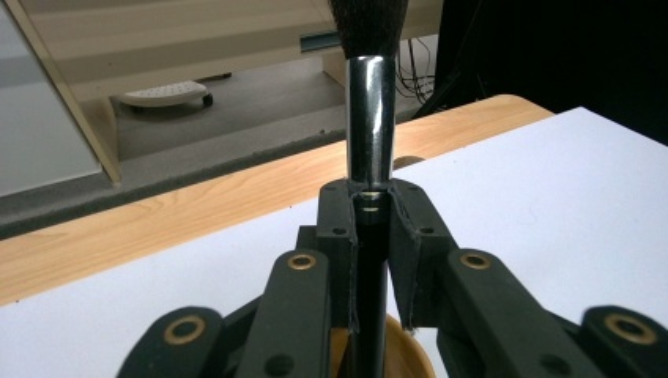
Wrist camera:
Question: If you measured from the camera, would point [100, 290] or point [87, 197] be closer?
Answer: point [100, 290]

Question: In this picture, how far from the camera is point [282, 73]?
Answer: about 202.6 cm

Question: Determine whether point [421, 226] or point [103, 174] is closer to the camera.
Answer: point [421, 226]

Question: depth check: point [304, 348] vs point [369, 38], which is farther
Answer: point [369, 38]

